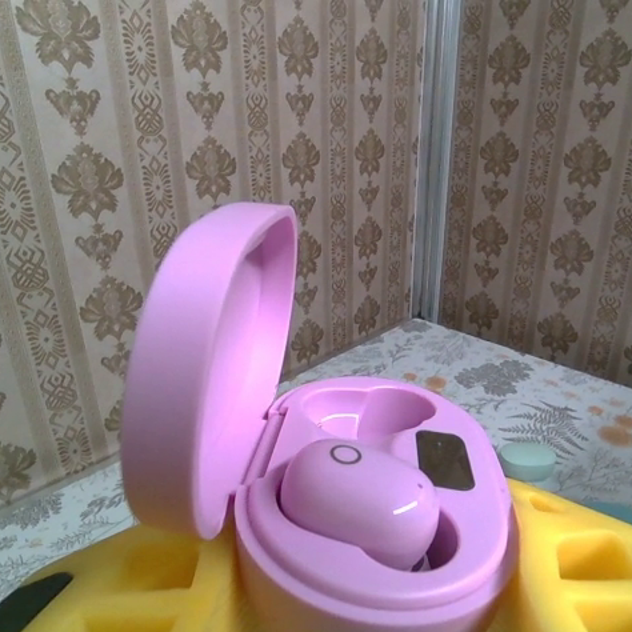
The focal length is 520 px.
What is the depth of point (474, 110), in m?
0.838
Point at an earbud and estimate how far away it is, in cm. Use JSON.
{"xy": [348, 492], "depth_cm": 6.3}
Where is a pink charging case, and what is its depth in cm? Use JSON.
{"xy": [203, 292], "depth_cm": 5.1}
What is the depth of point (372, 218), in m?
0.852
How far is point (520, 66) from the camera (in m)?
0.771
